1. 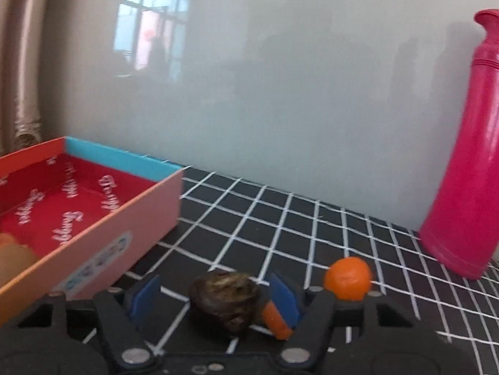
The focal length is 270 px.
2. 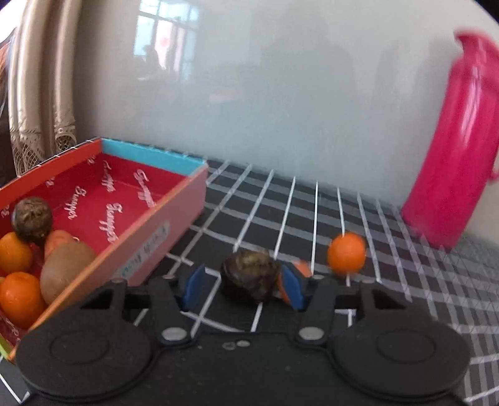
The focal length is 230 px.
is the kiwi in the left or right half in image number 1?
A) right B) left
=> B)
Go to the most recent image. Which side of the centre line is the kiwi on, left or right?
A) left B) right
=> A)
